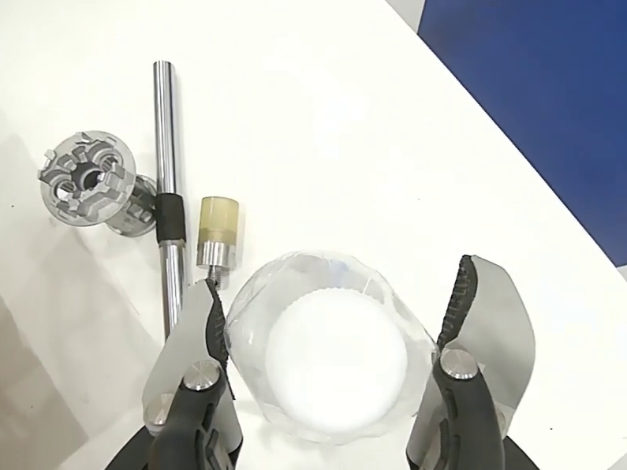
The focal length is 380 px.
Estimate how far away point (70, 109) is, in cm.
28.0
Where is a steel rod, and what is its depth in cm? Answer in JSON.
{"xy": [168, 184], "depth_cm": 25.8}
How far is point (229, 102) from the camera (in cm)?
27.6
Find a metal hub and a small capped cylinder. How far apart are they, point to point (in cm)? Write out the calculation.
Metal hub: at (91, 184), depth ≈ 22.0 cm
Small capped cylinder: at (219, 234), depth ≈ 24.1 cm
Gap in the image plane ≈ 7.3 cm
Depth gap = 24.1 - 22.0 = 2.1 cm
Straight-line distance = √(gap in the image plane² + depth gap²) = √(7.3² + 2.1²) = 7.6 cm
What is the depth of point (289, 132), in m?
0.272
